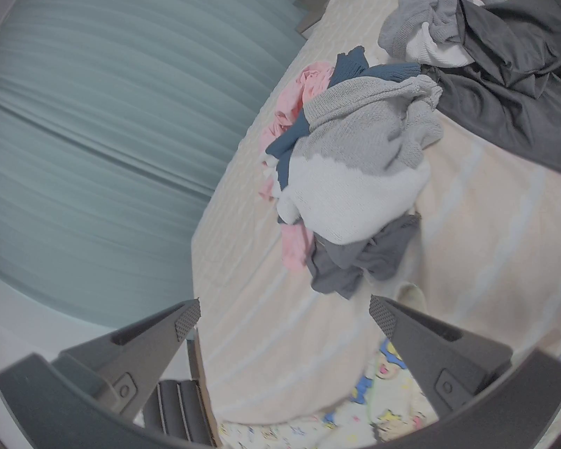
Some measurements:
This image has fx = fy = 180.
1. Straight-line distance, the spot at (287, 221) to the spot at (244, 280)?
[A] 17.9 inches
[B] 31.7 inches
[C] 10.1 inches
C
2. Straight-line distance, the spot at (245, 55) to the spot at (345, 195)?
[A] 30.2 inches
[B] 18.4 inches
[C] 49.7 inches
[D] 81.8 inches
C
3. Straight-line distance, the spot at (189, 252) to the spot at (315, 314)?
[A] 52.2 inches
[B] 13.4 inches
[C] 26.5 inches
A
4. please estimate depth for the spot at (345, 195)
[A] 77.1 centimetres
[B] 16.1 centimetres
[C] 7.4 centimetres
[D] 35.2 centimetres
B
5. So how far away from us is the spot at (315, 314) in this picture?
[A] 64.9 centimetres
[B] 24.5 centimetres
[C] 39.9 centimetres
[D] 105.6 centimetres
B
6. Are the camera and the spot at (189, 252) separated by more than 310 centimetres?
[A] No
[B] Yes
A
